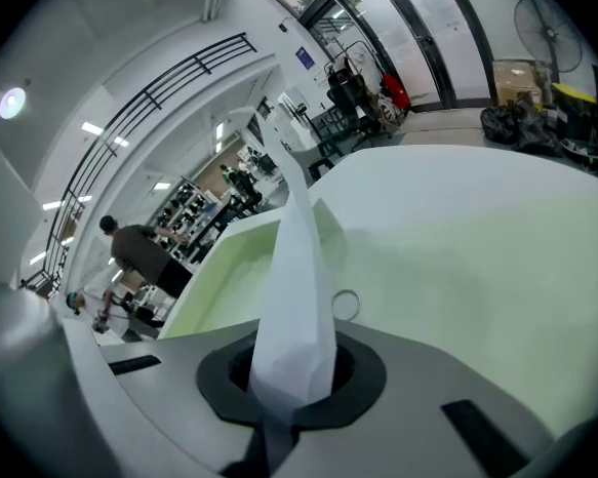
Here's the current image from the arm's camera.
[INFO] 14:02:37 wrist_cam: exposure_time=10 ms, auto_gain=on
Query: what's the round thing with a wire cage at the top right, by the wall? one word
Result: fan
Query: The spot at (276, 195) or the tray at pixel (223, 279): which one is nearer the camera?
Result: the tray at pixel (223, 279)
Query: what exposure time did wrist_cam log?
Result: The logged exposure time is 10 ms.
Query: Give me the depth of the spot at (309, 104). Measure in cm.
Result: 296.2 cm
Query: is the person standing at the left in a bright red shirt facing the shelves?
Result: The shirt is dark grey, not bright red.
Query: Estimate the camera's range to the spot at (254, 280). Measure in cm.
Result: 23.2 cm
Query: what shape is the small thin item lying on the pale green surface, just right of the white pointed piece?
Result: a round, open ring
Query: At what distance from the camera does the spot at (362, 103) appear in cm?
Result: 151.8 cm
